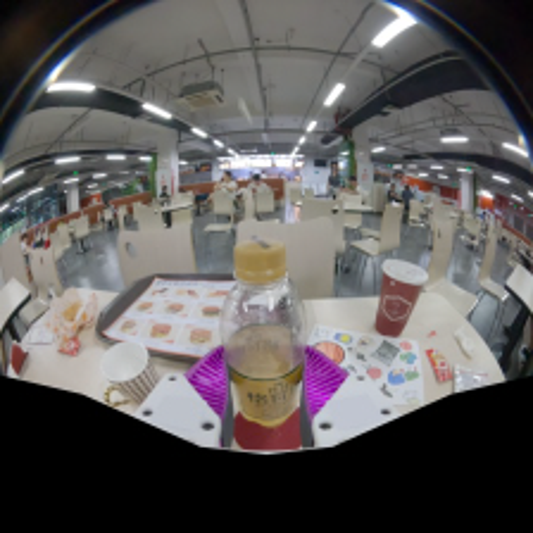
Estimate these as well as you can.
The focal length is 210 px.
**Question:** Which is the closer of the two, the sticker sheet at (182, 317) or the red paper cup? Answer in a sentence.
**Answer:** The nearer to the camera, of the sticker sheet at (182, 317) and the red paper cup, is the red paper cup.

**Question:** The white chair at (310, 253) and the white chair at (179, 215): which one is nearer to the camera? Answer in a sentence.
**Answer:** In the comparison between the white chair at (310, 253) and the white chair at (179, 215), the closer to the camera is the white chair at (310, 253).

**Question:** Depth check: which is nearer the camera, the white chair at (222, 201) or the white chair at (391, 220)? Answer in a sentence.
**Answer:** Of the white chair at (391, 220) and the white chair at (222, 201), the one nearer the lens is the white chair at (391, 220).

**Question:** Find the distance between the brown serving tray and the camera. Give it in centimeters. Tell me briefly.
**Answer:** The brown serving tray sits 41.4 cm from the camera.

